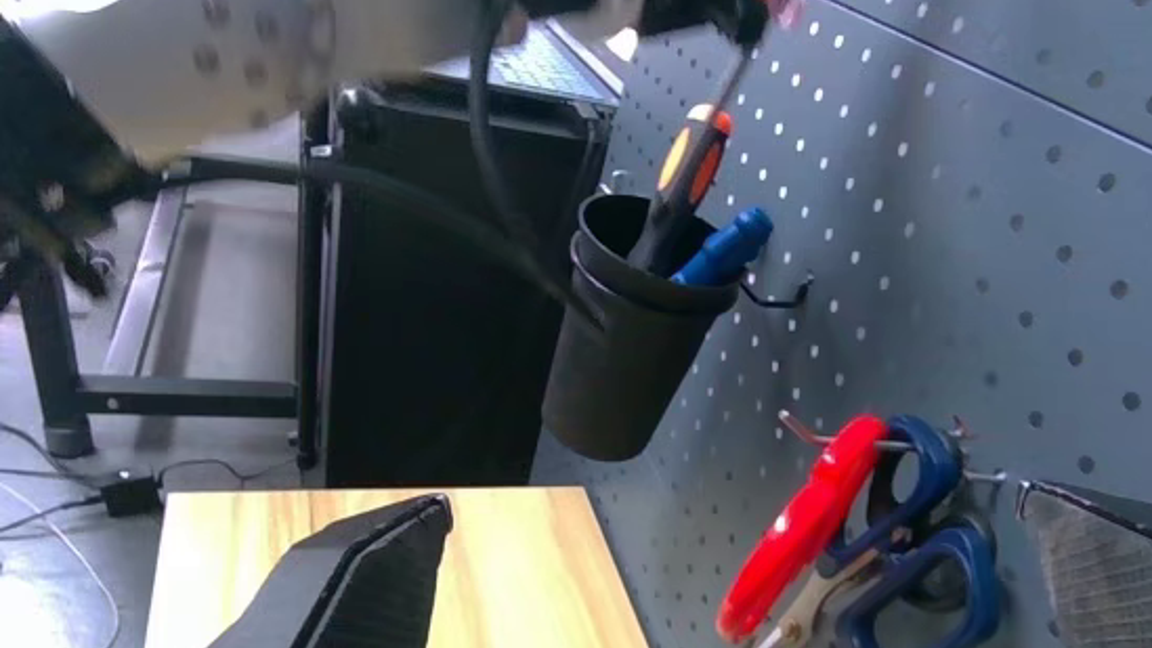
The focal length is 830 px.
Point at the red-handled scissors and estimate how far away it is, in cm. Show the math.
Pixel: (813, 519)
Opposite edges: (726, 640), (881, 420)
Span in the image = sqrt((881 - 726)^2 + (640 - 420)^2) = 269 px
Physical span: about 9.7 cm
Depth = focal length * physical span / span in the image = 830 * 9.7 / 269 = 29.9 cm
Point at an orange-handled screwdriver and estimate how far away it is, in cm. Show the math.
Pixel: (693, 164)
Opposite edges: (651, 272), (713, 107)
Span in the image = sqrt((713 - 651)^2 + (272 - 107)^2) = 176 px
Physical span: about 7.5 cm
Depth = focal length * physical span / span in the image = 830 * 7.5 / 176 = 35.4 cm
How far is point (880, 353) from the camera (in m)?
0.34
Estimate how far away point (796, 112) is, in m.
0.40
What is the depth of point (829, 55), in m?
0.37
